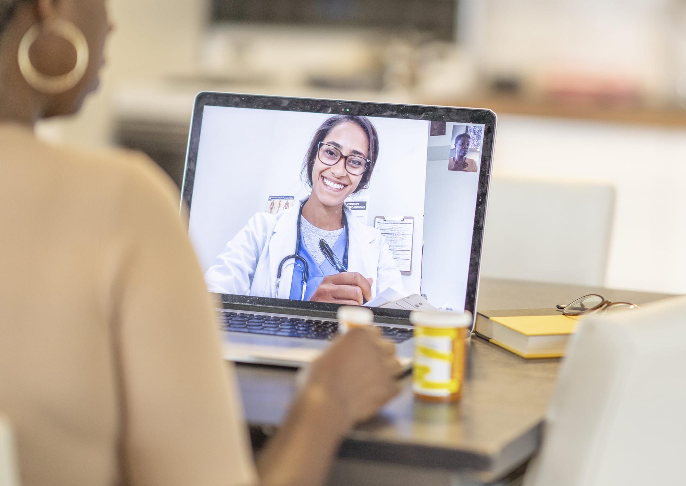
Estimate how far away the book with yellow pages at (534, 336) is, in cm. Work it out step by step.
Opposite edges: (475, 327), (578, 324)
True span ≈ 11.0 cm
Span in the image = √((578 - 475)² + (327 - 324)²) = 103 px
Focal length ≈ 1600 px
Depth = focal length · true span / span in the image = 1600 · 11.0 / 103 = 170.9 cm
